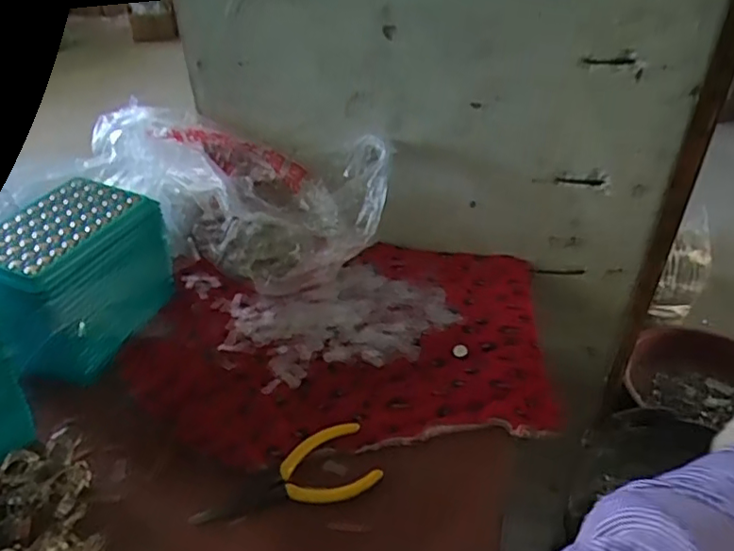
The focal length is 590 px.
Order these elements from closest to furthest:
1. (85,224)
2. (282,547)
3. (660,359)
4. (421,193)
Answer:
(282,547)
(85,224)
(421,193)
(660,359)

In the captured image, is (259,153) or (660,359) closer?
(259,153)

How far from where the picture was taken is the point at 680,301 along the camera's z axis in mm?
1601

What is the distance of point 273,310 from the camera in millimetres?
526

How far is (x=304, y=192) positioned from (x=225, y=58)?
14.3 cm

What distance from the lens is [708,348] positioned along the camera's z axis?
1429 millimetres

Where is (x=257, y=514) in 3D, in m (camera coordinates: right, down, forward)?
(-0.070, 0.152, 0.373)

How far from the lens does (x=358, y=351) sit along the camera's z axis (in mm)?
484

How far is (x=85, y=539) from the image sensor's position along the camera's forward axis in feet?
1.185

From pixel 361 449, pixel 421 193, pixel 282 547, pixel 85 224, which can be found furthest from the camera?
pixel 421 193

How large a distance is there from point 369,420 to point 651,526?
0.203 m

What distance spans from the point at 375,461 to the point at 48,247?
11.52 inches

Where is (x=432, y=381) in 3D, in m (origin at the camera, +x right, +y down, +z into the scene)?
(0.051, 0.082, 0.453)

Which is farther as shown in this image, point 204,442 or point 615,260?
point 615,260

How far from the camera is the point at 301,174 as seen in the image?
0.577m

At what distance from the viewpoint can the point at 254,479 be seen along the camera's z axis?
15.38 inches

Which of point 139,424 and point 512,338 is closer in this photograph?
point 139,424

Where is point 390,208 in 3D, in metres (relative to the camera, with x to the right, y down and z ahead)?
(0.023, -0.068, 0.593)

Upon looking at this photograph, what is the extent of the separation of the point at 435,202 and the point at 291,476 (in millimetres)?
298

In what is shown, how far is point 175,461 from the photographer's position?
15.97 inches

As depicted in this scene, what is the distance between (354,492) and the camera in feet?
1.264

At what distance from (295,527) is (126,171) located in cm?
37.9

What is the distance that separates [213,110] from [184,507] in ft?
1.238
